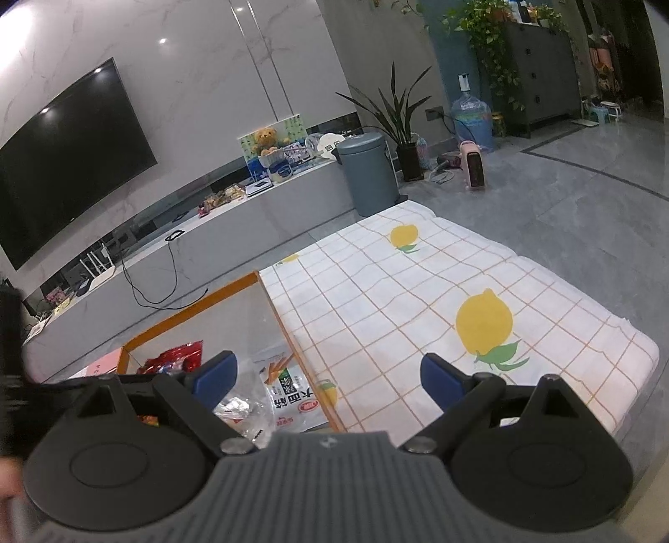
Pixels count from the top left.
(1) Between point x=209, y=306 and point x=67, y=347, how far is it (feet)?
Solution: 6 ft
(2) Farther one, point x=381, y=31 or point x=333, y=306?
Solution: point x=381, y=31
(3) Is the camera closer to point x=209, y=306 than to point x=192, y=179?
Solution: yes
(4) Estimate depth: point x=67, y=347. Measure in feet.
Solution: 4 ft
